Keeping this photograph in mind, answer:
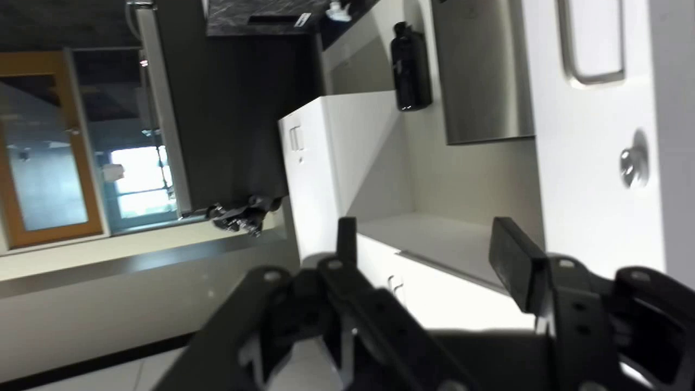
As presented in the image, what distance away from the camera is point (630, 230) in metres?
0.460

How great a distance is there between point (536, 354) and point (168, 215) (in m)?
5.066

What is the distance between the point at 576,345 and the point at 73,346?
132.27 inches

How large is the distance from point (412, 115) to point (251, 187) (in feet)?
3.312

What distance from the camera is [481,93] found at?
2.680ft

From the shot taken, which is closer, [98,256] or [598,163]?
[598,163]

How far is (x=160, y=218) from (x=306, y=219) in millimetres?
3421

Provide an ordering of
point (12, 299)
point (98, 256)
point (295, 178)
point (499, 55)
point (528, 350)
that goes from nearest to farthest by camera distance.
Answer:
point (528, 350)
point (499, 55)
point (295, 178)
point (12, 299)
point (98, 256)

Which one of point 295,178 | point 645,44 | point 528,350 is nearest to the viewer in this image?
point 528,350

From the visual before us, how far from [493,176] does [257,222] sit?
4.365ft

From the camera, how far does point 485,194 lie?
1.140m

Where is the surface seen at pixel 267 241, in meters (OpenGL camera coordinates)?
(-0.631, -0.341, -3.015)

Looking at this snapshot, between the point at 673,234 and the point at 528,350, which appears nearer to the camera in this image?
the point at 528,350

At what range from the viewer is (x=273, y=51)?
2.112 metres

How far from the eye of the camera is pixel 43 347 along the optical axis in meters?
2.627

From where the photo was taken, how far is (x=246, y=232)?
2182 mm

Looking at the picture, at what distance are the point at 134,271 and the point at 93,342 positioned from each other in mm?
536

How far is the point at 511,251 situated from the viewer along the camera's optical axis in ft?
0.476

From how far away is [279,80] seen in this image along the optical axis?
212.6 centimetres

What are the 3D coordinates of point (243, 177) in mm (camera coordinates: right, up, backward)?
(-556, 99, -2062)

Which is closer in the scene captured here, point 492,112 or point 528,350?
point 528,350

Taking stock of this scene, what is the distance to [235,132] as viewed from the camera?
205.1 cm

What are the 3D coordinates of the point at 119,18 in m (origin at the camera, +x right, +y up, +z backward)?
(-2.312, 1.773, -3.979)
